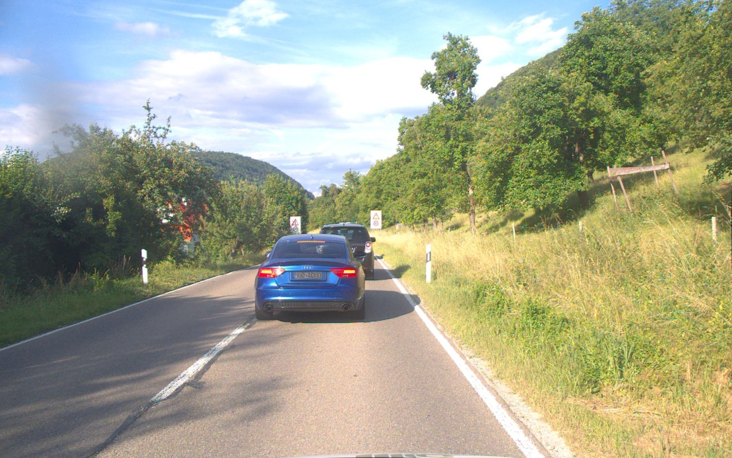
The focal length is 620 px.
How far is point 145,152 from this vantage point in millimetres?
26718

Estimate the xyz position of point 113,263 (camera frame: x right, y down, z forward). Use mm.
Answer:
(-8276, 1162, 19660)

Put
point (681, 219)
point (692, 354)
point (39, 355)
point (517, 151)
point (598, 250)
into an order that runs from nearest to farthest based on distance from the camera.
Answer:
point (692, 354)
point (39, 355)
point (598, 250)
point (681, 219)
point (517, 151)

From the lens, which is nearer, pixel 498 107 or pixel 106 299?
pixel 106 299

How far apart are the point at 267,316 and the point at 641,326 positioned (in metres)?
5.55

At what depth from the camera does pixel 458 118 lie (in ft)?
101

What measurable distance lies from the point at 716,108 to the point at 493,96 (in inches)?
508

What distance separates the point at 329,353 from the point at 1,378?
3561 millimetres

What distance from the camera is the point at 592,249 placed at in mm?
12020

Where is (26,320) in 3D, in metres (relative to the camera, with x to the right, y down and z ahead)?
(-5.67, 1.49, 10.11)

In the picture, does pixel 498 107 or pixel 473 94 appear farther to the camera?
pixel 473 94

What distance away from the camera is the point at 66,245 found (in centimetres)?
2024

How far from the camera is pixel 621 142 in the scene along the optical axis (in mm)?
24814

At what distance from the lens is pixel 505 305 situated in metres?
10.2

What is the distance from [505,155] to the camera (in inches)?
998

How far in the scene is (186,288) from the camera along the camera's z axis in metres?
16.9

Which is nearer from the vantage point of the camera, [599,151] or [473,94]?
[599,151]

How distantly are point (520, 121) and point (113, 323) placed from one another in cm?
1985

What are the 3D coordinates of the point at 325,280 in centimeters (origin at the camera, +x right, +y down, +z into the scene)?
(-72, 81, 955)

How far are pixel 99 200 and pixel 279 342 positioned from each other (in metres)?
13.3

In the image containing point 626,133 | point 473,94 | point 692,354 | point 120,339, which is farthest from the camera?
point 473,94

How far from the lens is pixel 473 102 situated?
3124cm

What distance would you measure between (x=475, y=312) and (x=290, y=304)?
3.17 m
